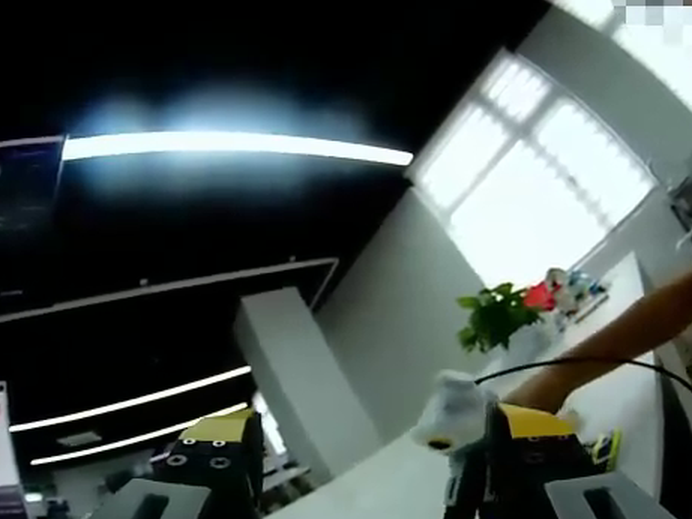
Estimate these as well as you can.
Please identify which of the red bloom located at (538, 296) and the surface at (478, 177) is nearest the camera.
The red bloom located at (538, 296) is nearer the lens.
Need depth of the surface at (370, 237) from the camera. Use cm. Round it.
Maybe 358cm.
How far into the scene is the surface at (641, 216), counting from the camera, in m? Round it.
About 1.52m.
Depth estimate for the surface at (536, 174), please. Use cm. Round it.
It's roughly 218cm from the lens.
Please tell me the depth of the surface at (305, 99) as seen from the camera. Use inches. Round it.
Somewhere near 85in.
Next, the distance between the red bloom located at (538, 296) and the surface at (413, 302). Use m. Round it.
Roughly 1.65m in a straight line.
